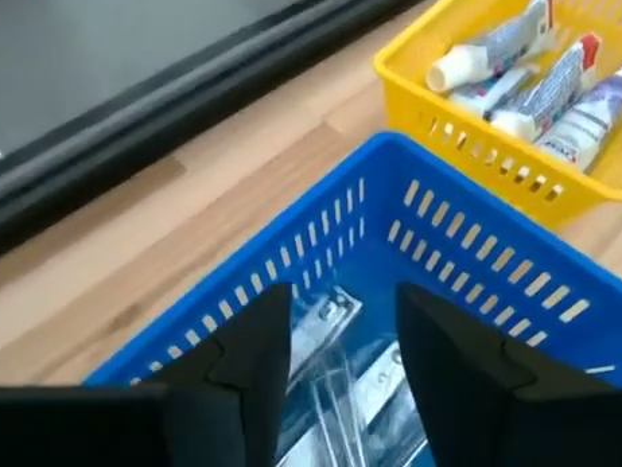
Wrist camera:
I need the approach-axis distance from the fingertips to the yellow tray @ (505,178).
Approx. 3.2 inches
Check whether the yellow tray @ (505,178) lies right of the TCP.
Yes
